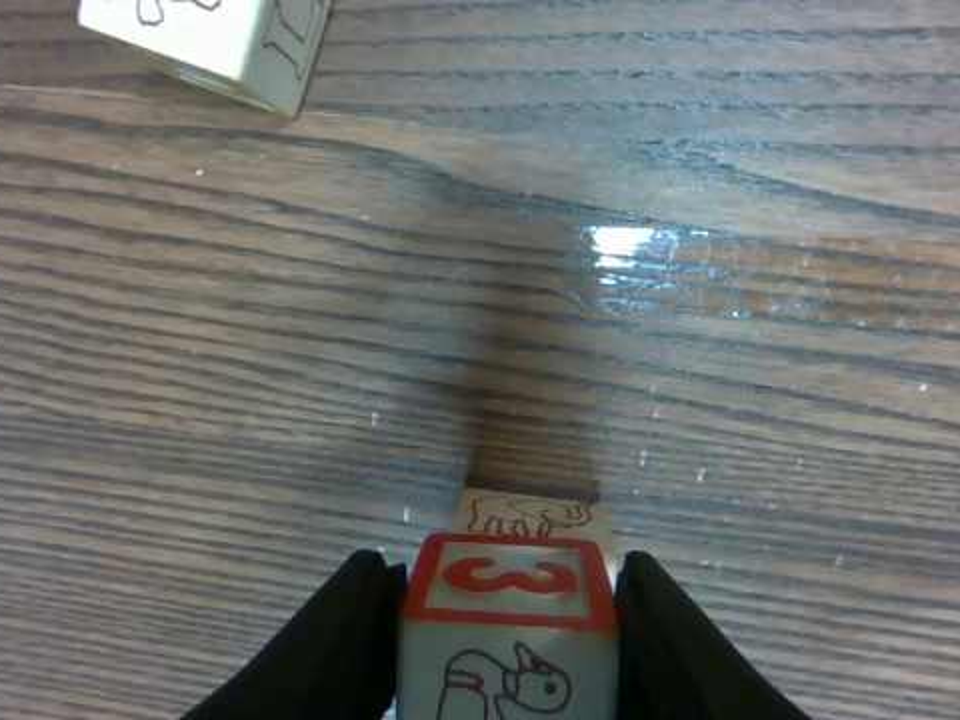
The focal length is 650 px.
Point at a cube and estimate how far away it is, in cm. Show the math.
Location: (509, 617)
Edges: (401, 627), (617, 627)
Size in pixels = 617 − 401 = 216 px
Physical size ≈ 2.7 cm
Depth = focal length × physical size / size in pixels = 650 × 2.7 / 216 = 8.1 cm
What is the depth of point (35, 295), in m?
0.15
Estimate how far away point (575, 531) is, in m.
0.12
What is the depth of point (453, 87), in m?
0.14
